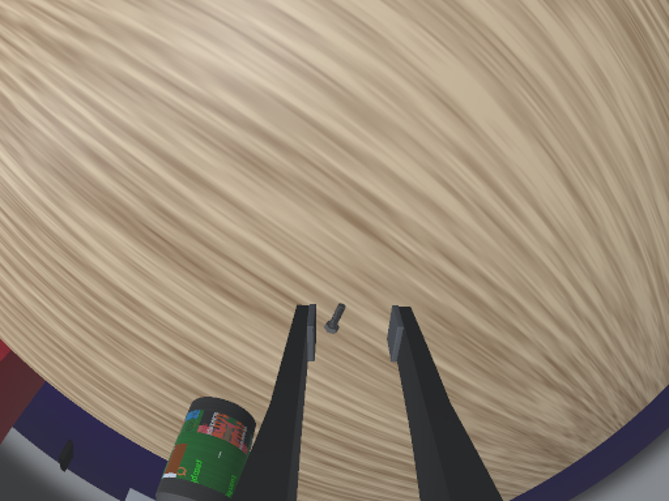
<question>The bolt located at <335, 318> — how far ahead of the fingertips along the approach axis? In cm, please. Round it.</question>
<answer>Around 5 cm forward.</answer>
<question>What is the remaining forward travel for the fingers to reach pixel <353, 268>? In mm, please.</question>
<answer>Something like 59 mm.</answer>
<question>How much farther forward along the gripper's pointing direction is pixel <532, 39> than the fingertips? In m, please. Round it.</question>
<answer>Estimated 0.06 m.</answer>
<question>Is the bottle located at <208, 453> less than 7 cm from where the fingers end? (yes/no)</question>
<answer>No.</answer>
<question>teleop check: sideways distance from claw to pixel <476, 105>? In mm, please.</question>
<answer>About 64 mm right, I think.</answer>
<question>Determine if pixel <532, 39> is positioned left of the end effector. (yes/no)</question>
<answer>No.</answer>
